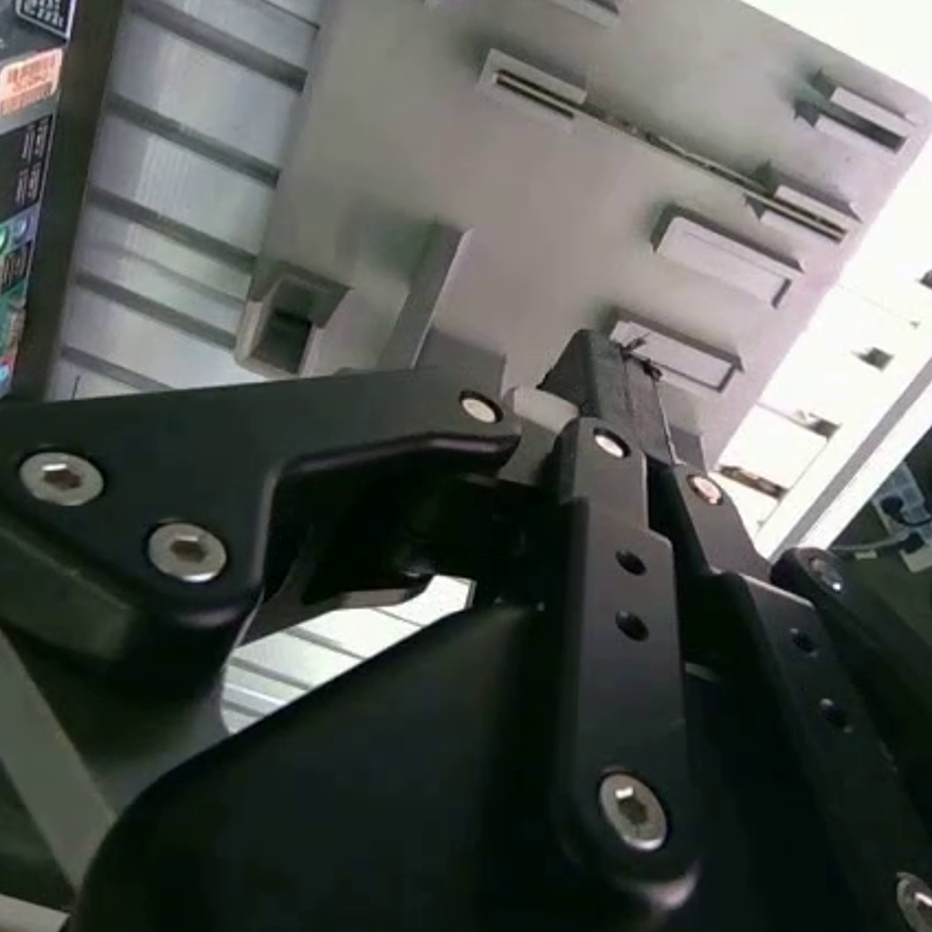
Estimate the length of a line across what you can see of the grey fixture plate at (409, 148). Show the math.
Real size ≈ 21.4 cm
Opposite edges: (305, 104), (850, 250)
Size in the image = √((850 - 305)² + (250 - 104)²) = 564 px
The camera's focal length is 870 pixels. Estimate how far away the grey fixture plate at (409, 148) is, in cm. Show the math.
Distance from the camera = focal length · real size / size in the image = 870 · 21.4 / 564 = 33.0 cm
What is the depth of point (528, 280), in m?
0.350
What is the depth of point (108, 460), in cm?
7.6
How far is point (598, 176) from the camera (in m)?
0.326
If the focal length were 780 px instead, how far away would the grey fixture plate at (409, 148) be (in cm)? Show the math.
Distance from the camera = focal length · real size / size in the image = 780 · 21.4 / 564 = 29.6 cm
